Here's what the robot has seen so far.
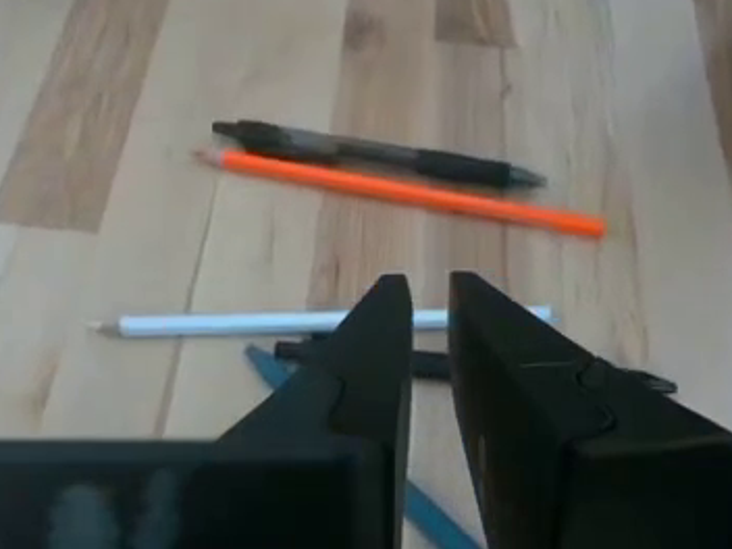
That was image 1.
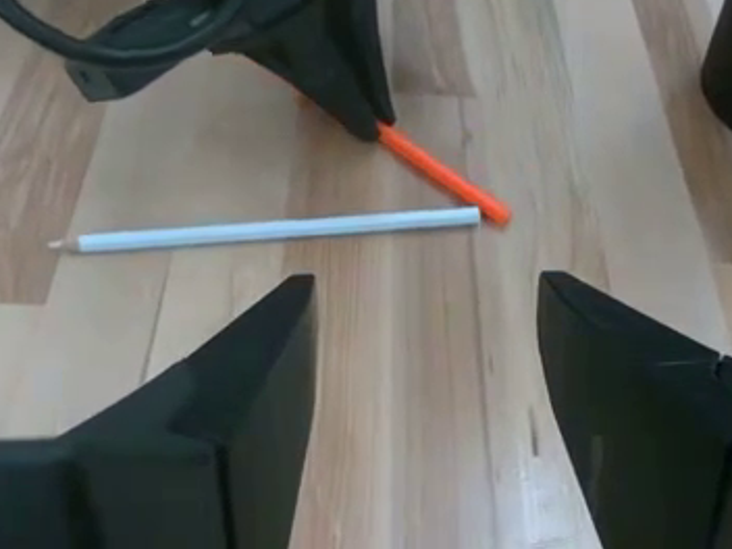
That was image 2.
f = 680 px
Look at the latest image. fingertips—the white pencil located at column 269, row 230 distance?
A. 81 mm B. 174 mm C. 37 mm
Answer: B. 174 mm
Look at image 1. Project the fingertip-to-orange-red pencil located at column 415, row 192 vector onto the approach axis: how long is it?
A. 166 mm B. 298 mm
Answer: A. 166 mm
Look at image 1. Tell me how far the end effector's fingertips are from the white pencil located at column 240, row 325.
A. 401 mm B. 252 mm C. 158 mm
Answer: C. 158 mm
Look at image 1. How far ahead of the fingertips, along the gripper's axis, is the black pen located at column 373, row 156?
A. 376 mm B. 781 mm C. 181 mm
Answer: C. 181 mm
